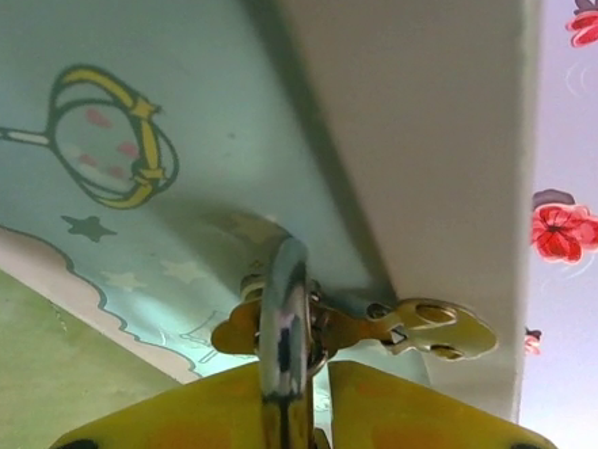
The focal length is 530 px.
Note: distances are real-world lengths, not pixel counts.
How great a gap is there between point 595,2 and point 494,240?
0.757 m

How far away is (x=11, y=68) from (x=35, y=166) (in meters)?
0.016

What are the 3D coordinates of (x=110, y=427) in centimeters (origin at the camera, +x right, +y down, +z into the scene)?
(-2.4, 2.6, 6.9)

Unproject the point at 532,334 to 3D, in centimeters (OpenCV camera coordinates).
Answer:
(27.0, 12.7, 62.6)

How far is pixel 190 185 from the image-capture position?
6.9 centimetres

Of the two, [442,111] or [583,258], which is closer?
[442,111]

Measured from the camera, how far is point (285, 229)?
73 mm

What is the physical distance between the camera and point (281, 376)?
2.75 inches

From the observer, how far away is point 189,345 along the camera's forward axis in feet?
0.385

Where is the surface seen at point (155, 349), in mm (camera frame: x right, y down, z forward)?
(-33, 28, 123)

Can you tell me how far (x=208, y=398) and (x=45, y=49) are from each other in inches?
2.00

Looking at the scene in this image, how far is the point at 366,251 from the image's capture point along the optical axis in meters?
0.074

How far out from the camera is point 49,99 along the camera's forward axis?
5.9cm

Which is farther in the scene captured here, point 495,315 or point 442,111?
point 495,315

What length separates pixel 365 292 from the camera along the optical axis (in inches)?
3.25

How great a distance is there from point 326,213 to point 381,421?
28 millimetres

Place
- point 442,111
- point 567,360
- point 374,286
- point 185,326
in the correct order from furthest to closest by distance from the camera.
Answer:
point 567,360 > point 185,326 > point 374,286 > point 442,111

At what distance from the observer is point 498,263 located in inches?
2.87

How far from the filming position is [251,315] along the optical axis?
0.285 feet

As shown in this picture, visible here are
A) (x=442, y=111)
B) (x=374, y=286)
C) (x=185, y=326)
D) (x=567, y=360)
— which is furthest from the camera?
(x=567, y=360)

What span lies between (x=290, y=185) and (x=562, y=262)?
644 millimetres

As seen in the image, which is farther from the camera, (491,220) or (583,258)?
(583,258)

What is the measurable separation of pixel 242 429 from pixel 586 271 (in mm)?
646
